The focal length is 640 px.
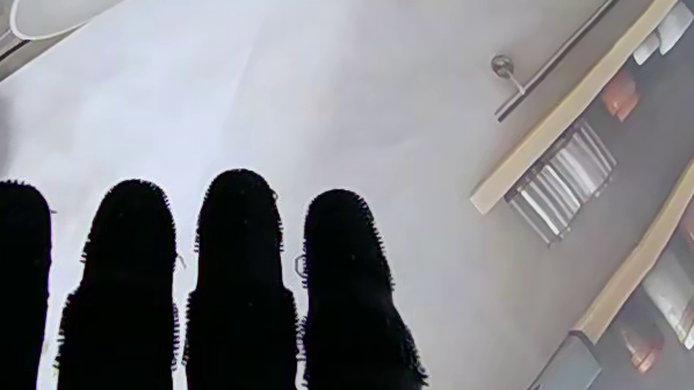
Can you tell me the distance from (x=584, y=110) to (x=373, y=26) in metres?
0.31

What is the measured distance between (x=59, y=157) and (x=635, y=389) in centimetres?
73.9

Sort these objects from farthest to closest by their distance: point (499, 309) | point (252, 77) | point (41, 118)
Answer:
point (499, 309), point (252, 77), point (41, 118)

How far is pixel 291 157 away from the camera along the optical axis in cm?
69.9

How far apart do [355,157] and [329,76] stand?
9.8 cm

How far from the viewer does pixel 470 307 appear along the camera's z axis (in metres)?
0.77

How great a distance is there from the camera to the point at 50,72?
59.0 centimetres

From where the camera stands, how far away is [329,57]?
73.0 centimetres

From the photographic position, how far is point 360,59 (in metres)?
0.75

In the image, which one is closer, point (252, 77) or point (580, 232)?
point (252, 77)

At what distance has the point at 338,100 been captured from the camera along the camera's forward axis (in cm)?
73.0

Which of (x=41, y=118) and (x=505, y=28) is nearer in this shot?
(x=41, y=118)

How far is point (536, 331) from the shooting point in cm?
80.3

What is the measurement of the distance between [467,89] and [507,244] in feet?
0.63

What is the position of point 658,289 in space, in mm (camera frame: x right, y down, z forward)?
(393, 119, 894)

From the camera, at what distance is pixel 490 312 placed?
0.78 meters

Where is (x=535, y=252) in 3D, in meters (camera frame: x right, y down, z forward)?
(0.222, 0.068, 0.817)

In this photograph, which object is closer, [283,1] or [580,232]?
[283,1]

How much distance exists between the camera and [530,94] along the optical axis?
33.23 inches

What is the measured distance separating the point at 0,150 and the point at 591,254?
2.306 ft

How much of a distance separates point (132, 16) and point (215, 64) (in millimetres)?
100

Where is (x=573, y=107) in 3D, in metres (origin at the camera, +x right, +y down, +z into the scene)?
(0.288, -0.115, 0.872)

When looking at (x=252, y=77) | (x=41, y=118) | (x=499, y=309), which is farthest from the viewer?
(x=499, y=309)
